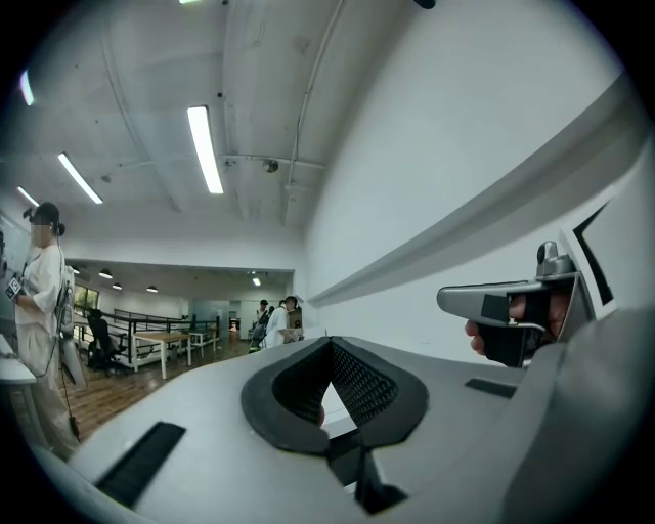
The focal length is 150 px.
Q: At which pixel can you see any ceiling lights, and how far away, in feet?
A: (204, 149), 3.7 feet
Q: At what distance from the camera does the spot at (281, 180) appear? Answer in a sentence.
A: Seen from the camera, the spot at (281, 180) lies at a depth of 7.1 feet.
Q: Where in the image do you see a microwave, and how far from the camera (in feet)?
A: This photo doesn't show any microwave.
